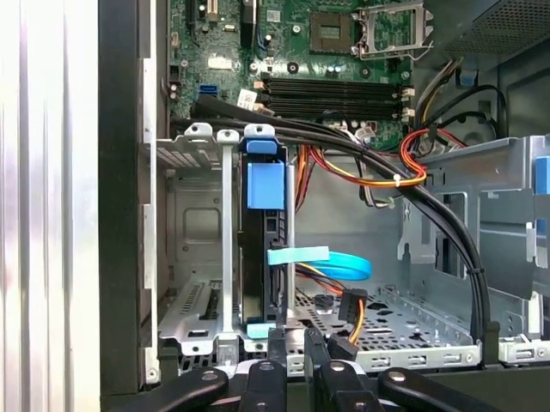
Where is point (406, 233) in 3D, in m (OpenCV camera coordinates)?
(0.120, 0.022, 0.309)

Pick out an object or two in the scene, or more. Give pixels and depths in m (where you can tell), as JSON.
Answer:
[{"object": "flat blue data cable", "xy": [339, 265]}, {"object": "disk", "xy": [260, 249], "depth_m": 0.200}, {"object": "silver cage", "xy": [193, 257], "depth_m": 0.341}, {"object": "green motherboard", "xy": [326, 51], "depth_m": 0.338}]

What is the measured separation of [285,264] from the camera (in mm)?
206

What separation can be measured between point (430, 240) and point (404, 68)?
0.180m

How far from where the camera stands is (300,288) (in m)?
0.359

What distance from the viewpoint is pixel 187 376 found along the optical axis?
106mm

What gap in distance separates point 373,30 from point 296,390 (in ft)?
1.087

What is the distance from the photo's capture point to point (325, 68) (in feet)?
1.118

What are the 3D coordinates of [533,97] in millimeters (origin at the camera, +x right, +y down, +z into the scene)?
(253, -110, 329)

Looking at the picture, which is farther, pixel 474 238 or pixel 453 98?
pixel 453 98

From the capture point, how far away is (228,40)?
329 mm

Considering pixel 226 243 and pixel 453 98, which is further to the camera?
pixel 453 98

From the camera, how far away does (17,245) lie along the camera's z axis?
326 mm

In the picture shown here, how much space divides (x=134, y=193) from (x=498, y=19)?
306 millimetres

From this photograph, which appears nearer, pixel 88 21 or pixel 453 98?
pixel 88 21

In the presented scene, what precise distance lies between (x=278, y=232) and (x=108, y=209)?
92 mm

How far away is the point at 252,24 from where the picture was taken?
0.882 feet

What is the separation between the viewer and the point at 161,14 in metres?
0.294
